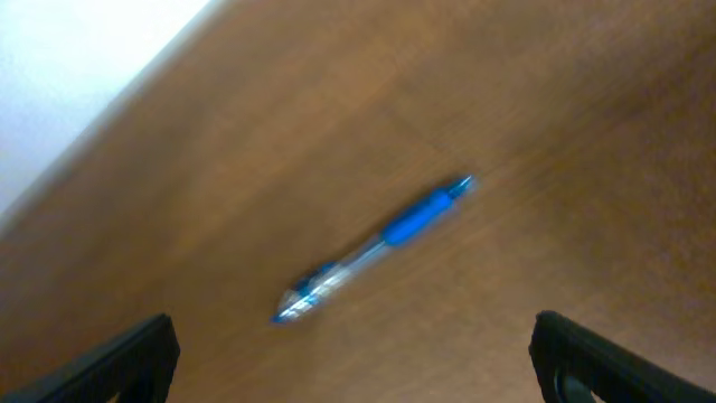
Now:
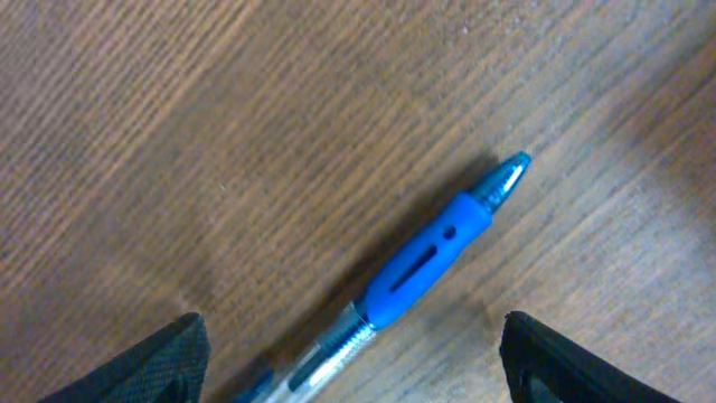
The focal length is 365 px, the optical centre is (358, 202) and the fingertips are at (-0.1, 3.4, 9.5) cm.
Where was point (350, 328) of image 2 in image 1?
[373, 243]
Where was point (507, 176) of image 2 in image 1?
[463, 184]
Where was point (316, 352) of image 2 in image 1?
[356, 252]
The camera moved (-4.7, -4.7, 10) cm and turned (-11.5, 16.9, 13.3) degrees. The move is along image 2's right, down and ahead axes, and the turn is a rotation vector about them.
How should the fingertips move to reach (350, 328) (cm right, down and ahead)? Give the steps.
Match in image 1: (373, 243)
Lens distortion: small
With the camera's turn undone = (373, 243) rotated by (11.5, -16.9, -13.3) degrees = (265, 178)
Disparity in y = 178 - 328 = -150 px
Pixels from centre = 178 - 202 = -24 px
Depth = (focal length * move down - pixels from centre * move ahead) / disparity = (365 * (-4.7) - (-24) * 10) / (-150) = (-1715.5 - (-240)) / (-150) = -1475.5 / (-150) = 9.8 cm
Right of the camera = (x - centre x) * depth / focal length = (350 - 358) * 9.8 / 365 = -0.2 cm
Down from the camera = (y - centre y) * depth / focal length = (328 - 202) * 9.8 / 365 = 3.4 cm
From the fingertips = (right, down, depth) - fingertips = (-0.2, 3.4, 9.8) - (-0.1, 3.4, 9.5) = (-0.1, 0.0, 0.3) cm
Between the fingers? yes
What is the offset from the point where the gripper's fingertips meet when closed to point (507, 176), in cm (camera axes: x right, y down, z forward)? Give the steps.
Match in image 1: (463, 184)
Lens distortion: small
With the camera's turn undone = (463, 184) rotated by (11.5, -16.9, -13.3) degrees = (339, 100)
Disparity in x = 339 - 507 = -168 px
Pixels from centre = 339 - 358 = -19 px
Depth = (focal length * move right - pixels from centre * move ahead) / disparity = (365 * (-4.7) - (-19) * 10) / (-168) = (-1715.5 - (-190)) / (-168) = -1525.5 / (-168) = 9.1 cm
Right of the camera = (x - centre x) * depth / focal length = (507 - 358) * 9.1 / 365 = 3.7 cm
Down from the camera = (y - centre y) * depth / focal length = (176 - 202) * 9.1 / 365 = -0.6 cm
From the fingertips = (right, down, depth) - fingertips = (3.7, -0.6, 9.1) - (-0.1, 3.4, 9.5) = (3.8, -4.0, -0.4) cm
Between the fingers? no
